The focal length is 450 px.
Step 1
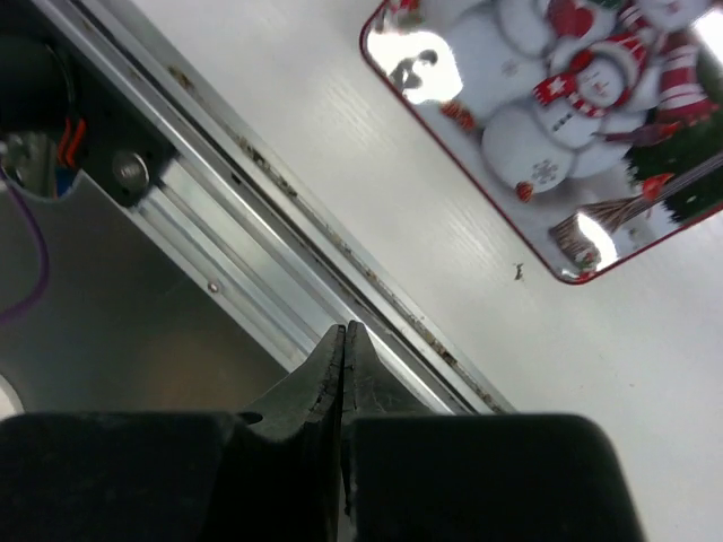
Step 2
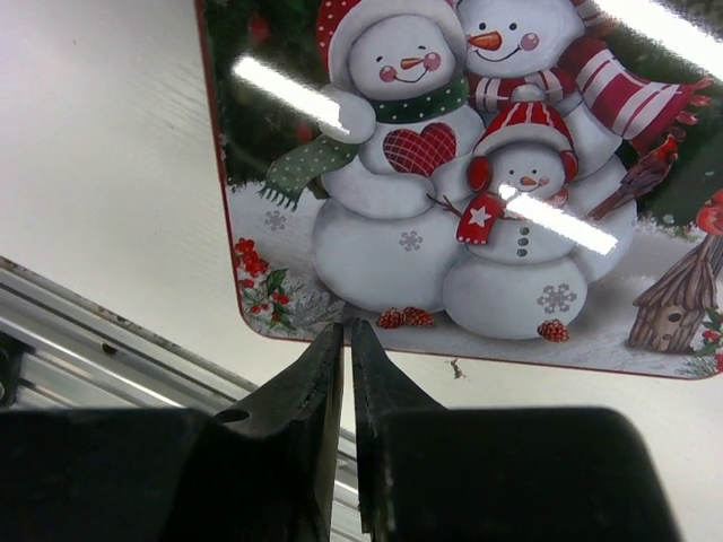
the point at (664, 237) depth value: 0.128 m
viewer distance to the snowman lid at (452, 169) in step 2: 0.126 m
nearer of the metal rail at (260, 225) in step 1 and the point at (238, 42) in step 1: The point at (238, 42) in step 1
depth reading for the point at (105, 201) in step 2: 0.217 m
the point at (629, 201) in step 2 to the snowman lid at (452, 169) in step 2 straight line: 0.050 m
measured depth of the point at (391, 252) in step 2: 0.142 m
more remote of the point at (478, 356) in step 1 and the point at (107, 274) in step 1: The point at (107, 274) in step 1
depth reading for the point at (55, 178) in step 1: 0.348 m
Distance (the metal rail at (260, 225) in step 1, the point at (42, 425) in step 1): 0.300 m
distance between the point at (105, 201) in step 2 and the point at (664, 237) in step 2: 0.233 m
